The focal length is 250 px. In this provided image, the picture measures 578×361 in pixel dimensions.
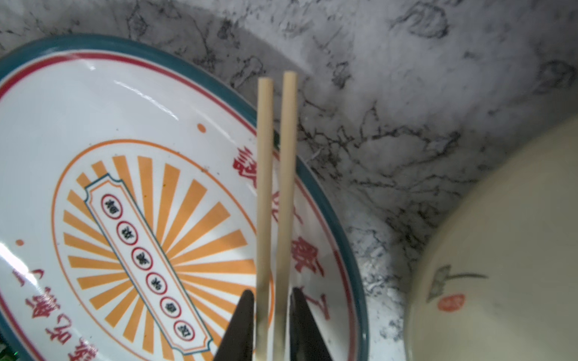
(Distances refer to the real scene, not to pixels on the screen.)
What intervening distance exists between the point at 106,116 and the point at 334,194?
3.75 inches

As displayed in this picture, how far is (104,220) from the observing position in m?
0.119

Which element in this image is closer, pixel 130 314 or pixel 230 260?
pixel 230 260

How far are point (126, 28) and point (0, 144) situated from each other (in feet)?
0.252

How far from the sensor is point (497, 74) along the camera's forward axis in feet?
0.258

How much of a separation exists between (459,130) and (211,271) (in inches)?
4.36

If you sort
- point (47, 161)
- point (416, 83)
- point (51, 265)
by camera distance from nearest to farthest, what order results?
point (416, 83), point (47, 161), point (51, 265)

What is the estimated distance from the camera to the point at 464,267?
0.311 feet

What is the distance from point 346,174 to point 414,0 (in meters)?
0.056

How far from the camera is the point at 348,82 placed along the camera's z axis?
88 millimetres

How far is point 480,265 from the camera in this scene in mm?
95

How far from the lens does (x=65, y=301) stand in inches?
5.55

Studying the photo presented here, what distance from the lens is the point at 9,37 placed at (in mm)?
107

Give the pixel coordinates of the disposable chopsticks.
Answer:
[264, 178]

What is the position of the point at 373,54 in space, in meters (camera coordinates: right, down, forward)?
(0.028, -0.040, 0.084)

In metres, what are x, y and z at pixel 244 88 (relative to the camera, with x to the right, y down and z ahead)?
(-0.018, -0.034, 0.095)

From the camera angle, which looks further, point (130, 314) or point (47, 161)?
point (130, 314)

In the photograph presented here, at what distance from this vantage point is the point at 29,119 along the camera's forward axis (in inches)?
3.84

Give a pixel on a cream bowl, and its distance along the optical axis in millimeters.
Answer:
[524,255], 92 millimeters
